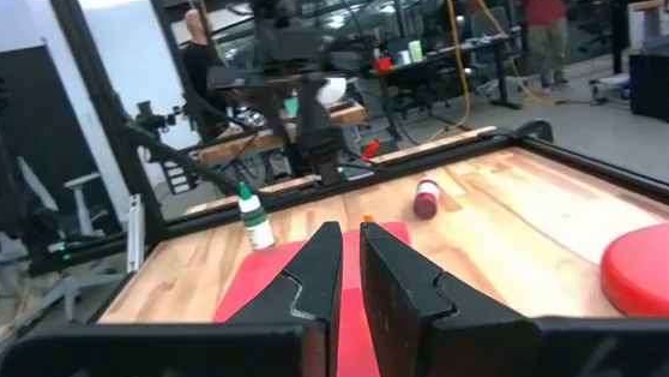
Depth comparison of point (329,49) and point (374,131): the farther is point (374,131).
From the lens, point (528,295) is about 372 mm away.
Point (640,107) sits 3287 mm from the camera.
Point (76,143) has a depth from the camera of 3001 mm.
Point (180,306) is more remote from the camera than point (125,370) by 475 mm.
The Euclidean distance from point (640,107) to point (180,306) measures 3988 mm.
